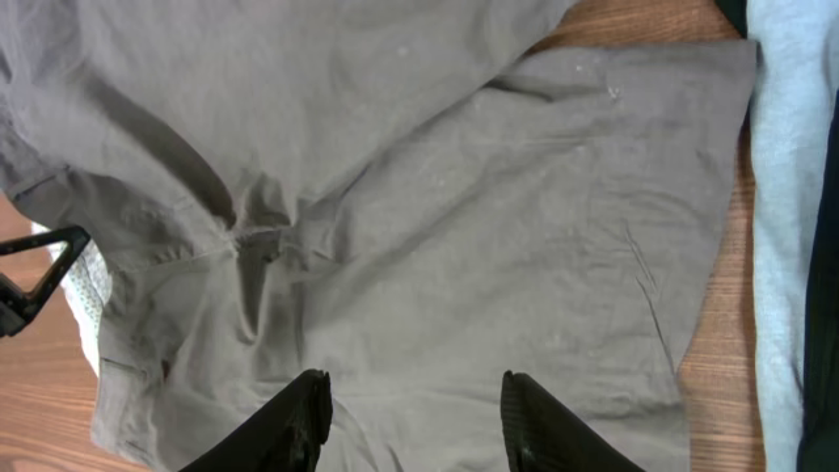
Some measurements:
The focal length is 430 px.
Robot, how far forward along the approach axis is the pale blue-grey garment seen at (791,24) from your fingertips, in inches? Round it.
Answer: 5 inches.
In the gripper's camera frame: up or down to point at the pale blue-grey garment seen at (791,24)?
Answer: Up.
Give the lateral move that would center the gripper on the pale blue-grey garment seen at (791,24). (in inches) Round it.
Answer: Right: 6 inches.
